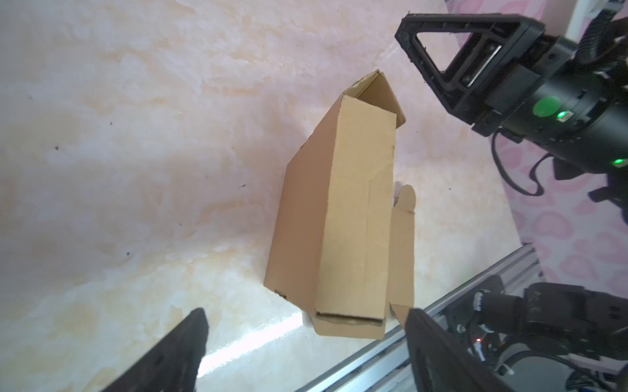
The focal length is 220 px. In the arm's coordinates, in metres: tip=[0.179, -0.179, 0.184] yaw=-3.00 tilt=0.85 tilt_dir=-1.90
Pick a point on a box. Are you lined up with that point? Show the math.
Box: at (330, 270)
Going straight down, the gripper lands at: (233, 282)
Error right in the image ~ 0.030 m
Error up in the image ~ 0.018 m
Image right, in the arm's axes = (cos(yaw), sin(yaw)) = (cos(-3.00), sin(-3.00)) = (-0.990, -0.141)
Image up, in the arm's axes = (-sin(yaw), cos(yaw)) = (0.141, -0.990)
Move = error right * image right + error up * image up = 0.030 * (-0.990, -0.141) + 0.018 * (0.141, -0.990) = (-0.027, -0.022) m
Target = tip + move = (0.179, -0.179) + (-0.027, -0.022) = (0.152, -0.201) m
Distance to move = sqrt((-0.027)**2 + (-0.022)**2) = 0.035 m
Lined up (within 0.02 m)? 0.035 >= 0.02, so no
